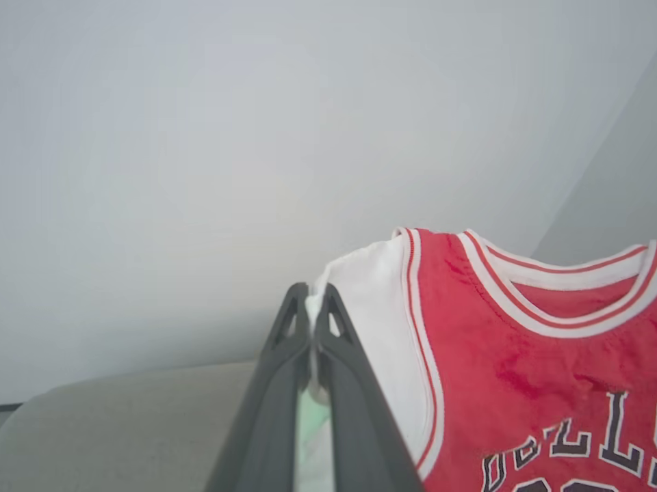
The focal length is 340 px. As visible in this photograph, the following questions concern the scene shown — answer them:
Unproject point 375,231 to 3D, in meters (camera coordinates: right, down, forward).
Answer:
(0.073, -0.022, 0.529)

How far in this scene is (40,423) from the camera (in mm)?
382

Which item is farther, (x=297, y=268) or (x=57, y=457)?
(x=297, y=268)

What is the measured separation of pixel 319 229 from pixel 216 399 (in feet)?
0.88

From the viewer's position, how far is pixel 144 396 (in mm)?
412

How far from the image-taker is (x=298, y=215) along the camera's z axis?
0.49 m

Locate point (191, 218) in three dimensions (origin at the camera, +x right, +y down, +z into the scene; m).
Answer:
(-0.191, -0.039, 0.462)

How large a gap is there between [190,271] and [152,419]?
0.722 feet

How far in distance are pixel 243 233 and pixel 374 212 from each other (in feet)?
0.64

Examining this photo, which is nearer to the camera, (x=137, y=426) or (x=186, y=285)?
(x=137, y=426)

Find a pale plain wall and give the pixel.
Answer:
(155, 137)

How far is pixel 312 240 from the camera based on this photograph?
52.5 centimetres

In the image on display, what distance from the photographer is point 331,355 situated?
7.7 centimetres

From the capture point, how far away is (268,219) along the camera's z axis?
48.5 centimetres

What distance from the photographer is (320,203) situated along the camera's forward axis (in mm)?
476

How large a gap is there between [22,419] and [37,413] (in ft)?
0.06

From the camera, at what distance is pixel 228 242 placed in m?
0.51
